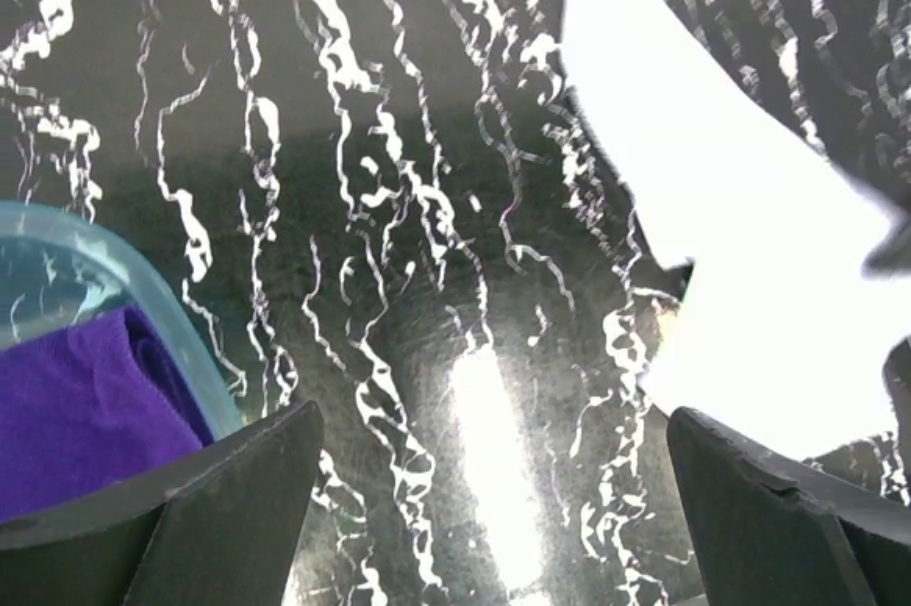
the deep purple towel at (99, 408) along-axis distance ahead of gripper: 9.7 centimeters
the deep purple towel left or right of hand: left
